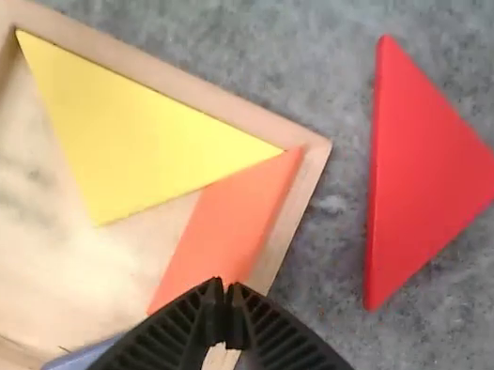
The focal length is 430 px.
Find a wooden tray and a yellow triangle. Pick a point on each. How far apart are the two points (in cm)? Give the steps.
Wooden tray: at (43, 282), depth ~ 15.1 cm
Yellow triangle: at (139, 149), depth ~ 14.4 cm
Difference in the image plane ~ 5.8 cm
Depth difference = 15.1 - 14.4 = 0.7 cm
Distance = sqrt(difference in the image plane**2 + depth difference**2) = sqrt(5.8**2 + 0.7**2) = 5.8 cm
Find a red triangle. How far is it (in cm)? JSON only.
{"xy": [435, 176], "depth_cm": 14.9}
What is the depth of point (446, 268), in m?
0.158
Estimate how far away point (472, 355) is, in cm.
15.9
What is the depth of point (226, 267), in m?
0.146
